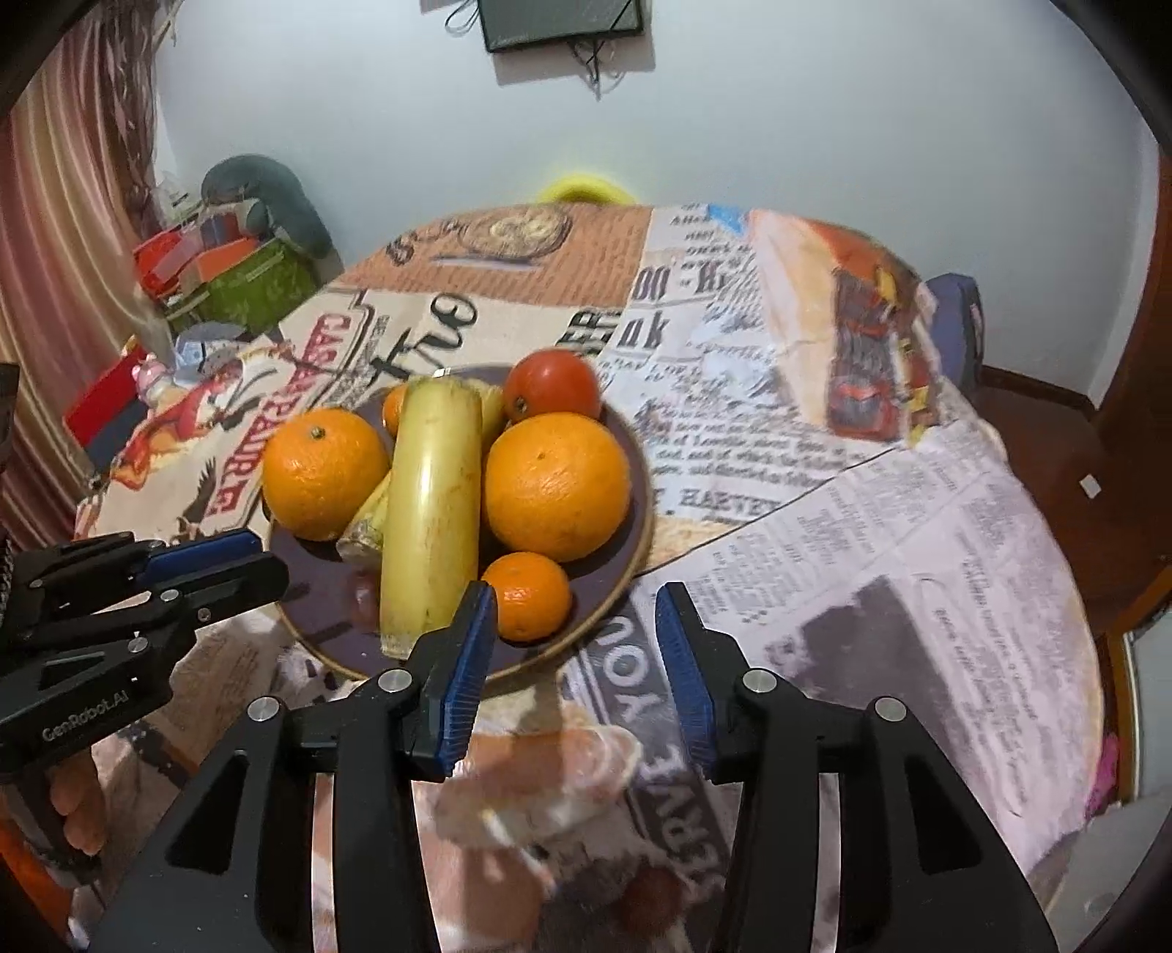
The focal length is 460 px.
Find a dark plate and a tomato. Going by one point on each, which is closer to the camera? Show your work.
Dark plate: pixel (319, 607), depth ~ 17.8 cm
Tomato: pixel (551, 382), depth ~ 20.5 cm
Comparison: 17.8 < 20.5
Closer to the camera: dark plate
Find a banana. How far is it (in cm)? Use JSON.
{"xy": [433, 494], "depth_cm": 15.5}
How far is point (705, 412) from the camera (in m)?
0.253
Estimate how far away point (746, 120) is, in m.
0.791
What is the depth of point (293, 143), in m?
0.955
